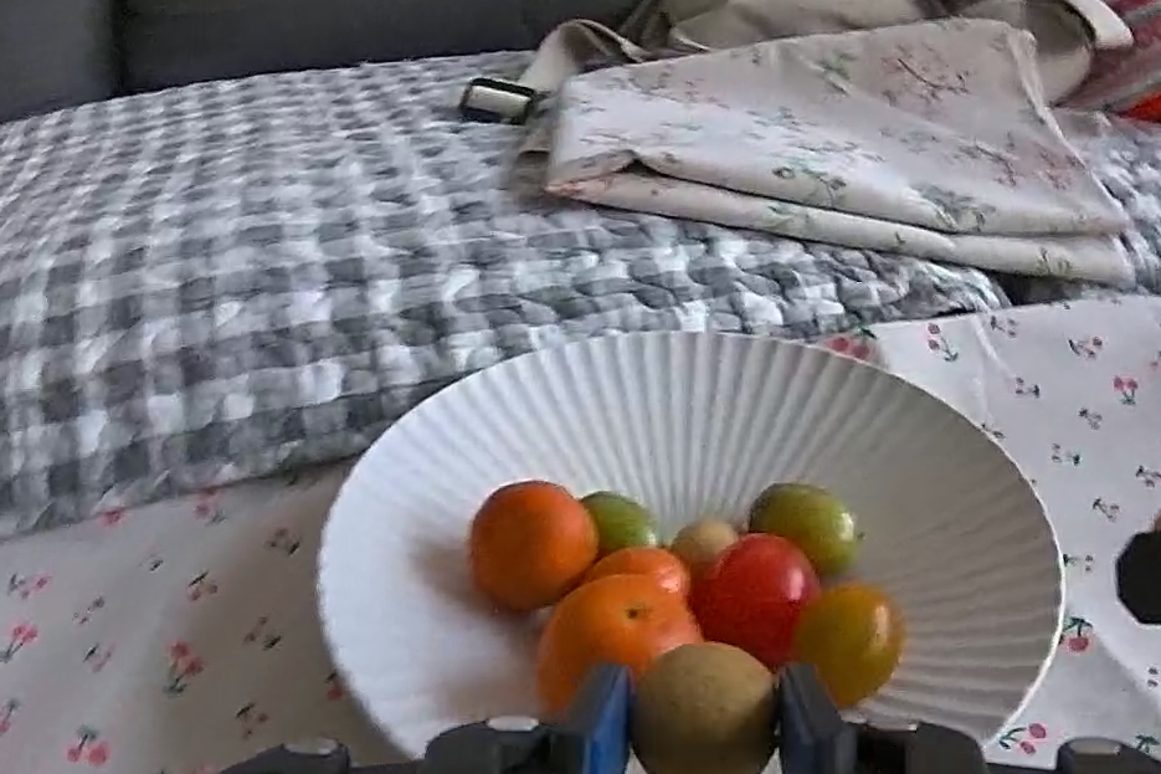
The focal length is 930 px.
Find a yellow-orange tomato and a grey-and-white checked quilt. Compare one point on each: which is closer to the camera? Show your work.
Yellow-orange tomato: at (848, 641), depth ≈ 23.3 cm
Grey-and-white checked quilt: at (159, 277), depth ≈ 33.6 cm
Compare the depths: 23.3 < 33.6
Closer to the camera: yellow-orange tomato
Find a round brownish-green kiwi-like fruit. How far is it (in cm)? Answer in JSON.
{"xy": [707, 721], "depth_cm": 13.7}
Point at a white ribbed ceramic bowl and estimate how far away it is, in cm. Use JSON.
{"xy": [966, 524], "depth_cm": 28.5}
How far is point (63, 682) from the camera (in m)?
0.244
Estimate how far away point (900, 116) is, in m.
0.533
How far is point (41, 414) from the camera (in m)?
0.295
